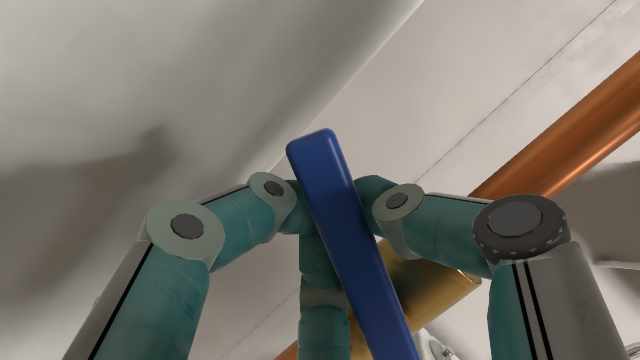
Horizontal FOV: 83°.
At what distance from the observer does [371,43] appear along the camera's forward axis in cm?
26.3

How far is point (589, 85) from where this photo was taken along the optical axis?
0.60 meters

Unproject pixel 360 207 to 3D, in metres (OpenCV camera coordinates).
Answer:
(0.012, 0.008, 0.111)

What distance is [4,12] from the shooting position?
134mm

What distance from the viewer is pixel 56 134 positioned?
0.17 m

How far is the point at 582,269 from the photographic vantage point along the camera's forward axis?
0.06 metres

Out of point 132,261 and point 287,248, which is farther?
point 287,248

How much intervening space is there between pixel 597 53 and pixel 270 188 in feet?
2.31

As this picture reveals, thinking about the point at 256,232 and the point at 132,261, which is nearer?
the point at 132,261

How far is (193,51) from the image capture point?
171 millimetres

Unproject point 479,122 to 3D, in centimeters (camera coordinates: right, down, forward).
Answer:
(28.4, -10.2, 64.4)

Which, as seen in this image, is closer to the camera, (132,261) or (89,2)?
(132,261)

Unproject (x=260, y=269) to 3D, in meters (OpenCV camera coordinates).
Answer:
(-0.131, 0.197, 0.795)

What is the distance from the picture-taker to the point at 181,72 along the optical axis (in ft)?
0.58

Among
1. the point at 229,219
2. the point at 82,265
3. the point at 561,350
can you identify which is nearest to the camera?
the point at 561,350

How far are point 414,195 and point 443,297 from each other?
0.199ft

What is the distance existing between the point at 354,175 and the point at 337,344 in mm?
593

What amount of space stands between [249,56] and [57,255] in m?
0.17

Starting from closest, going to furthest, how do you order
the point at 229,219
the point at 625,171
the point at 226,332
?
the point at 229,219, the point at 625,171, the point at 226,332

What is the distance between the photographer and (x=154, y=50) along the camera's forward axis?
0.16 metres

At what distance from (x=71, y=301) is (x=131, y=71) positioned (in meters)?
0.20

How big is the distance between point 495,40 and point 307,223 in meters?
0.62

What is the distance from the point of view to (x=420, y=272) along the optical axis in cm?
13.9
